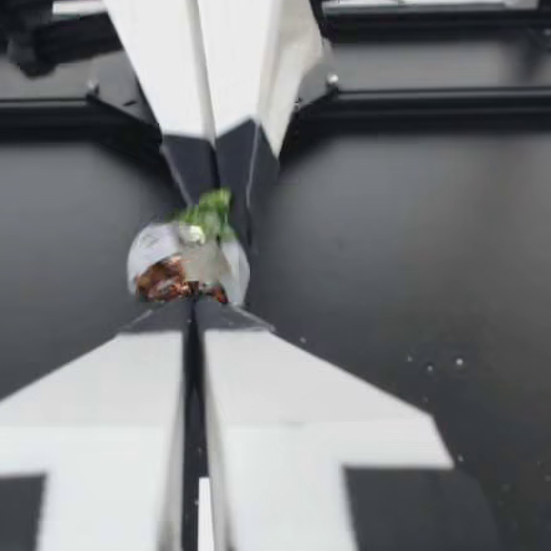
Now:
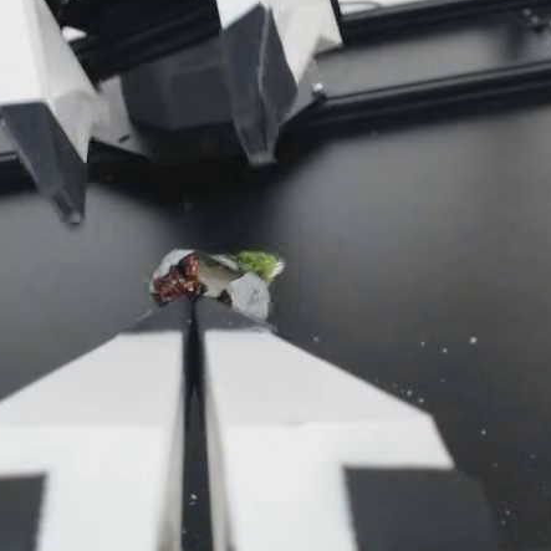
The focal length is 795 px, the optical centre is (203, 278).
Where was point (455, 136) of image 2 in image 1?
[462, 148]
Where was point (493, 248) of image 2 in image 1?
[486, 268]
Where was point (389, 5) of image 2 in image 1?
[412, 4]
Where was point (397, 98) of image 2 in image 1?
[408, 102]
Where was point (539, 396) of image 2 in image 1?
[515, 424]
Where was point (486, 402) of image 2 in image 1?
[464, 423]
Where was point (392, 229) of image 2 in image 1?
[389, 235]
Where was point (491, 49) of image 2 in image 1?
[507, 64]
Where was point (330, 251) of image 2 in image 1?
[325, 249]
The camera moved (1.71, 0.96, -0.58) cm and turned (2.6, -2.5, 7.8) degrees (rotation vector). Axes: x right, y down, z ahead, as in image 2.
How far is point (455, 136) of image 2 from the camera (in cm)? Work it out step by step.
In image 1: (462, 148)
Lens distortion: small
Corrected for the turn = (462, 148) rotated by (-2.6, 2.5, -7.8) degrees = (481, 147)
Shift in x = 481 - 455 = 26 px
Pixels from centre = 481 - 203 = 278 px
Depth = (focal length * move right - pixels from centre * move ahead) / shift = (795 * 1.71 - 278 * (-0.58)) / 26 = (1359.45 - (-161.24)) / 26 = 1520.69 / 26 = 58.5 cm
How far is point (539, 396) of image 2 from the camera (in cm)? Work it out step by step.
In image 1: (515, 424)
Lens distortion: small
Corrected for the turn = (515, 424) rotated by (-2.6, 2.5, -7.8) degrees = (579, 417)
Shift in x = 579 - 539 = 40 px
Pixels from centre = 579 - 203 = 376 px
Depth = (focal length * move right - pixels from centre * move ahead) / shift = (795 * 1.71 - 376 * (-0.58)) / 40 = (1359.45 - (-218.08)) / 40 = 1577.53 / 40 = 39.4 cm
